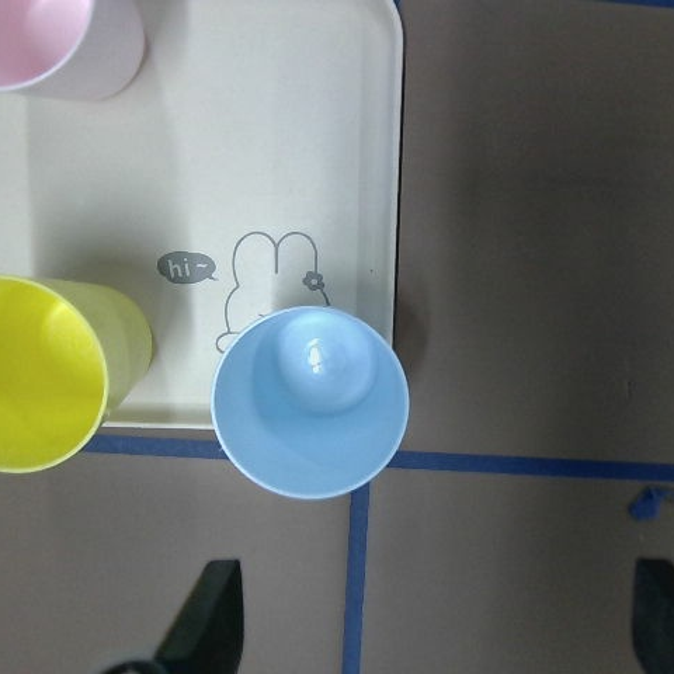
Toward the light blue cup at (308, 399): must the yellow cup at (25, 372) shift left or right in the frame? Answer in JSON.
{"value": "right"}
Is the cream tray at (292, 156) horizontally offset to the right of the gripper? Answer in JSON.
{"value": false}
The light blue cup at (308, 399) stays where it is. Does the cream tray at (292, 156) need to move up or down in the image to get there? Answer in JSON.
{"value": "down"}
